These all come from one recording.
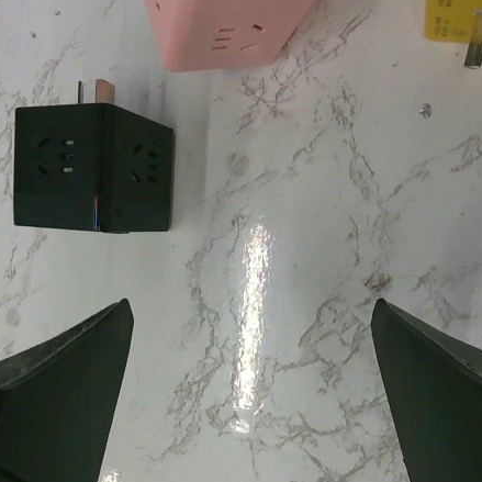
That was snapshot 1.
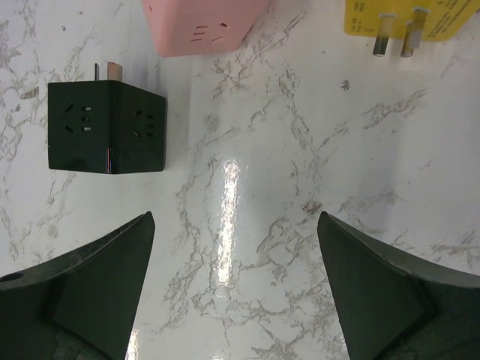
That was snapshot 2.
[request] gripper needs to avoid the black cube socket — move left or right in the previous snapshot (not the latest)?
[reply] right
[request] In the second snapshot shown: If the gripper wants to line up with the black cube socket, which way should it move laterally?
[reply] left
